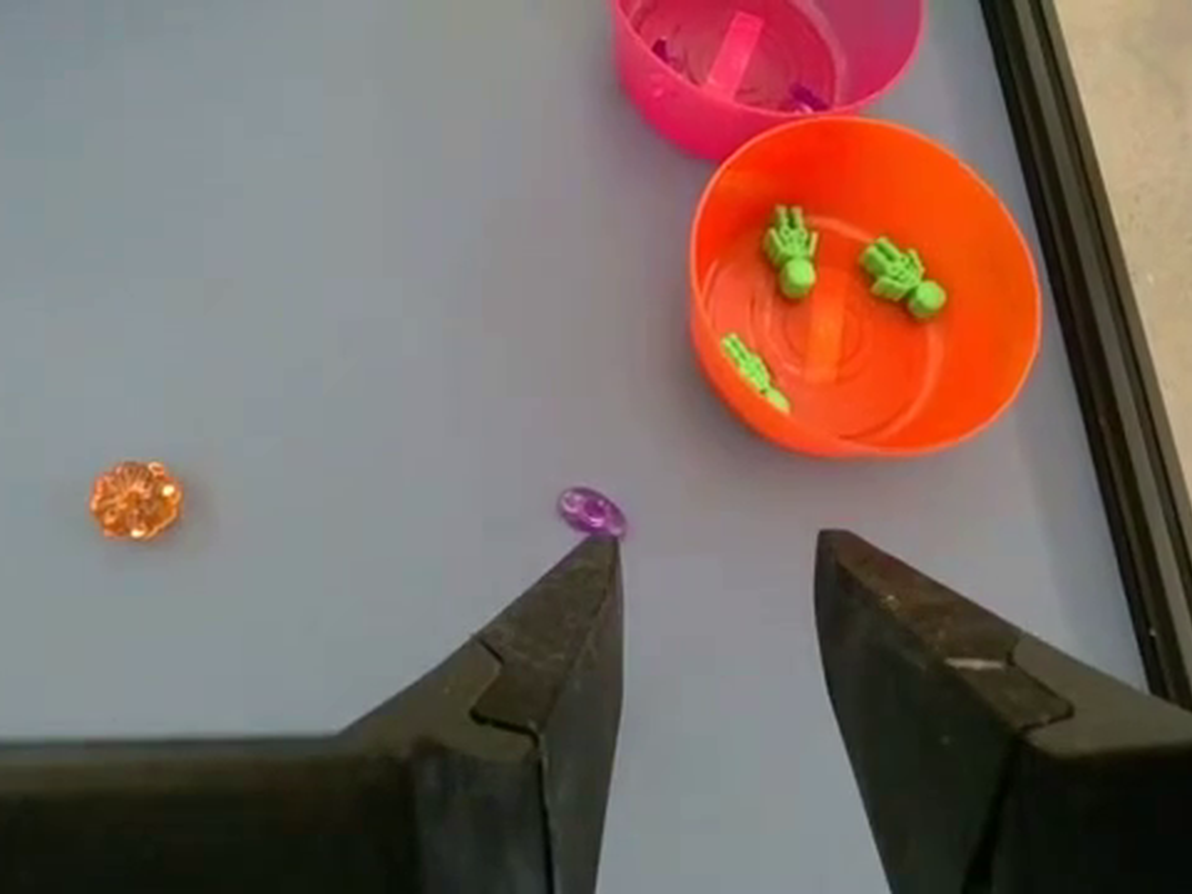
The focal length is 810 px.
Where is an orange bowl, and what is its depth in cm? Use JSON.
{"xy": [897, 383], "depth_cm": 29.4}
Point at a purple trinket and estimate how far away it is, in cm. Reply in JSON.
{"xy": [587, 510], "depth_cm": 26.4}
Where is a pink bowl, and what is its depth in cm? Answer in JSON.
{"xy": [736, 65], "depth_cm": 32.2}
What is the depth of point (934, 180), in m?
0.280
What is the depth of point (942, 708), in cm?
6.9
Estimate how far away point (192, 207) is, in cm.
27.1
